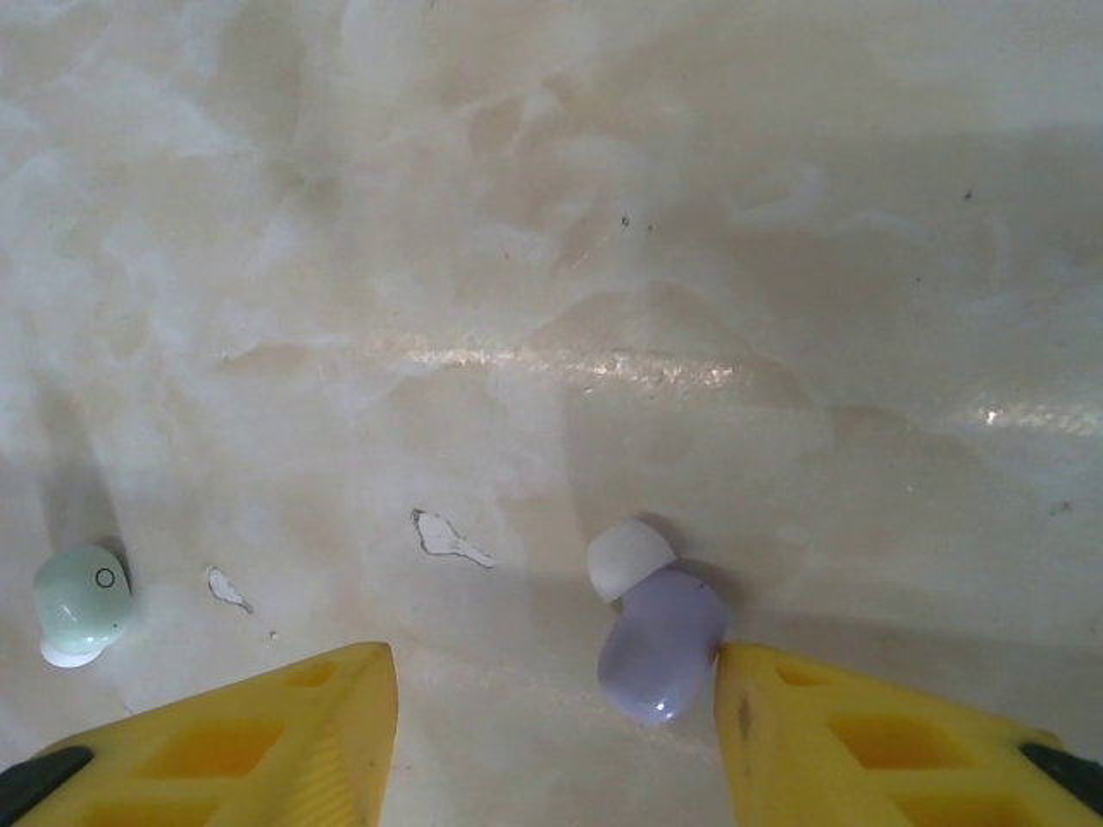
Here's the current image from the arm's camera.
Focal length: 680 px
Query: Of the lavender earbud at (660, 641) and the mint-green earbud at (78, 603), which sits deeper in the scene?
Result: the mint-green earbud
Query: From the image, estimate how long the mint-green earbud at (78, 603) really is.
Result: about 2.4 centimeters
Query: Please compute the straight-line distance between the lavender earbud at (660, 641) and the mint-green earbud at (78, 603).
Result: about 11.5 centimeters
